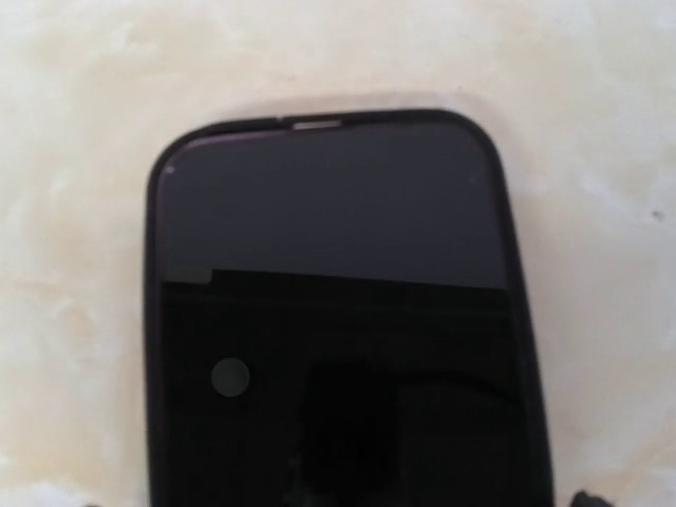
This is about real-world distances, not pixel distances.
Q1. How far is it from point (386, 249) over to point (557, 50)? Reply in plain English.
A1. It's about 2.8 in.

Q2. What is the depth value of point (481, 86)? Reply in plain English.
A2. Somewhere near 5.0 in.

Q3. Compare the depth of point (587, 437) and point (557, 50). Which is farther? Reply in plain English.
A3. My answer is point (557, 50).

Q4. Camera distance of point (611, 228)? Reply in plain English.
A4. It's 4.6 in away.

Q5. What's the distance to point (622, 488) from the camera position? Reply in plain English.
A5. About 4.0 in.

Q6. Give the depth of point (252, 357) relative to the camera. Reply in plain English.
A6. 4.4 in.

Q7. Estimate depth: point (386, 249). Reply in plain English.
A7. 4.5 in or so.

